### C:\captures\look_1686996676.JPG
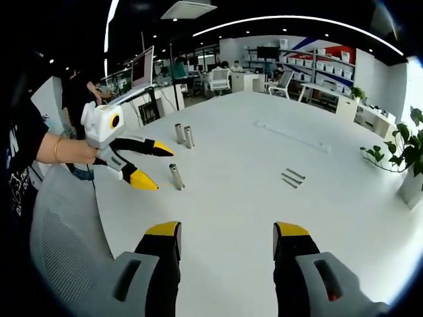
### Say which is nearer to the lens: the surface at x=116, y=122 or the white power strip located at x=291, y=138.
The surface at x=116, y=122.

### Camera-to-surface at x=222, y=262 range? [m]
Approx. 0.166 m.

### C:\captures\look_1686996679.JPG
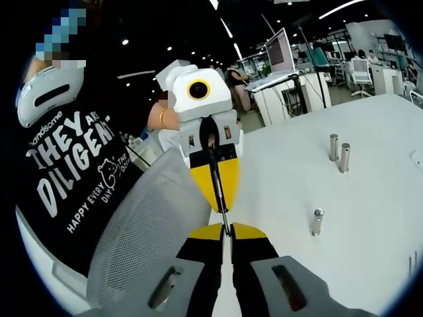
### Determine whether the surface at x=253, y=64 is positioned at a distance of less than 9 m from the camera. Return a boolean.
True

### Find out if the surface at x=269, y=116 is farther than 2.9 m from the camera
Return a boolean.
False

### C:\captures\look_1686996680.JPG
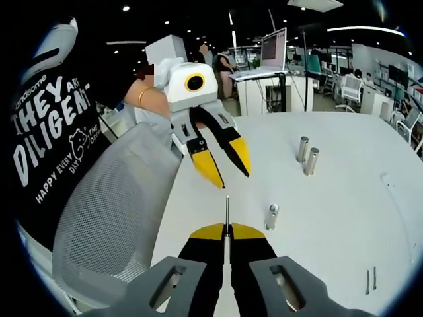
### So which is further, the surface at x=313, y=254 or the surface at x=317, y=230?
The surface at x=317, y=230.

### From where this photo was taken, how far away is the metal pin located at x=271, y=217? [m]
Approx. 0.174 m.

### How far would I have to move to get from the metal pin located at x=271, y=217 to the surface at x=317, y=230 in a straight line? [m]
Approx. 0.103 m.

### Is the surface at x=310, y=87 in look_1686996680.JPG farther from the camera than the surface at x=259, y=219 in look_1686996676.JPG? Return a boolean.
True

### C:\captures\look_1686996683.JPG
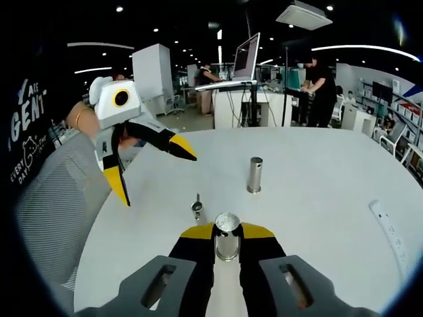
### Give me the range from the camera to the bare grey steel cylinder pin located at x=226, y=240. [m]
Approx. 0.105 m.

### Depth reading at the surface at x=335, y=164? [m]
Approx. 0.290 m.

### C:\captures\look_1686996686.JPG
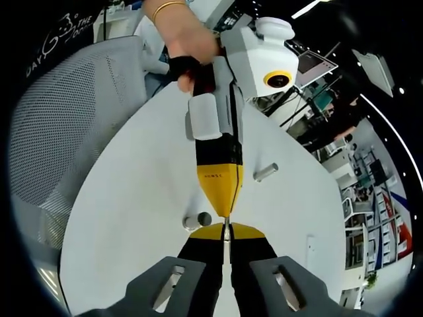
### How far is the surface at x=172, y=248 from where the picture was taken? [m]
Approx. 0.174 m.

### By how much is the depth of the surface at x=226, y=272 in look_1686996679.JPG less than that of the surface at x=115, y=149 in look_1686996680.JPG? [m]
0.070 m.

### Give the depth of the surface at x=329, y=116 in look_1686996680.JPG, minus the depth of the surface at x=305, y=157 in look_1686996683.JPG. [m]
0.143 m.

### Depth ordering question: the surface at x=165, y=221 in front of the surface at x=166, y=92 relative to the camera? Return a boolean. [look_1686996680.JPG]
False

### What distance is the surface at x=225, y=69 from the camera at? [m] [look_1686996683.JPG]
Approx. 4.372 m.

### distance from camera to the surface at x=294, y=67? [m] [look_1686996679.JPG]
Approx. 0.474 m.

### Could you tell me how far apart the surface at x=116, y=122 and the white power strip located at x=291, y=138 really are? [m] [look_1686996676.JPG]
Approx. 0.480 m.

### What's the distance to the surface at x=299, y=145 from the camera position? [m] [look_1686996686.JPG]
Approx. 0.603 m.

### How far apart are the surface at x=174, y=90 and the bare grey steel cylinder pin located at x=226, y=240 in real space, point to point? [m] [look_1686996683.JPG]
Approx. 5.146 m.

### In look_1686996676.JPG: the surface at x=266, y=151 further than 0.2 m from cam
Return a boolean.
True

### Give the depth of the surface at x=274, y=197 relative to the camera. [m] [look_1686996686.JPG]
Approx. 0.340 m.

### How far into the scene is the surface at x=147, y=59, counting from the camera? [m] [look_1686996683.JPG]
Approx. 2.796 m.

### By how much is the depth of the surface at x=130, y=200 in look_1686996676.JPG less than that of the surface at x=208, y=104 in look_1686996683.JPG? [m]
3.199 m.

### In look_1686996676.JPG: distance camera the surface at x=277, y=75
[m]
Approx. 3.715 m.

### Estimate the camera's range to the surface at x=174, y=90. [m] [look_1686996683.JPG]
Approx. 4.279 m.

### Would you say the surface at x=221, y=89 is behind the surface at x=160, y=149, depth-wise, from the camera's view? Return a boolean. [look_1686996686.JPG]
False

